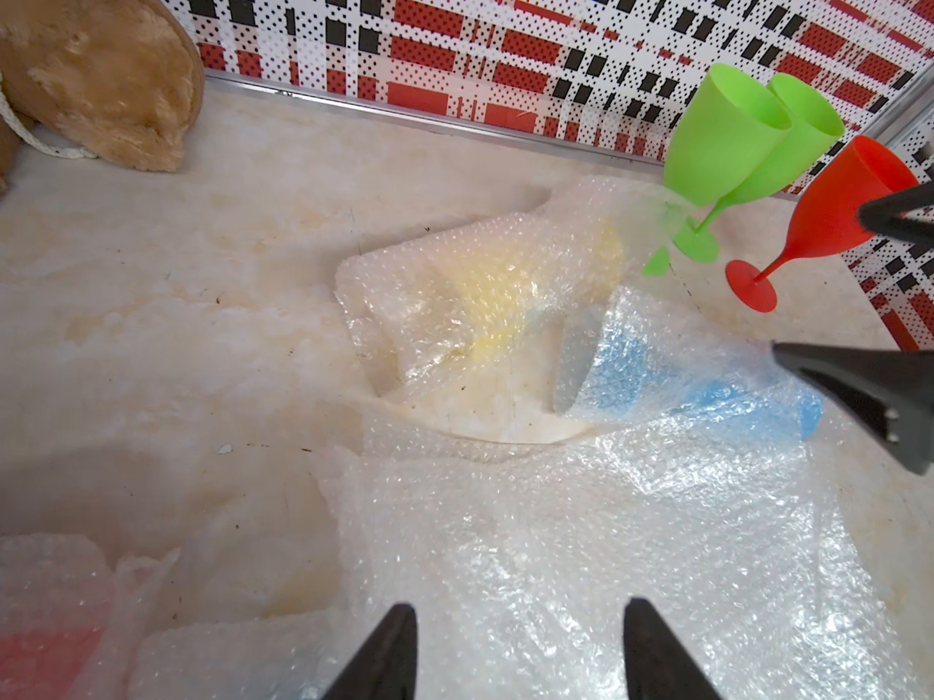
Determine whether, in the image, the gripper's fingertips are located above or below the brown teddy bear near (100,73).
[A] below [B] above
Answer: A
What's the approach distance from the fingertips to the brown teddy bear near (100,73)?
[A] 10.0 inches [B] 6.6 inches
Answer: A
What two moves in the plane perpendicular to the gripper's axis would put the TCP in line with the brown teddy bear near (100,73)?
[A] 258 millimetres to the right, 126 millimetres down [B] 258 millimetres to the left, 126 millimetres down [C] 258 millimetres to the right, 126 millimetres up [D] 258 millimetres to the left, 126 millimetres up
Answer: D
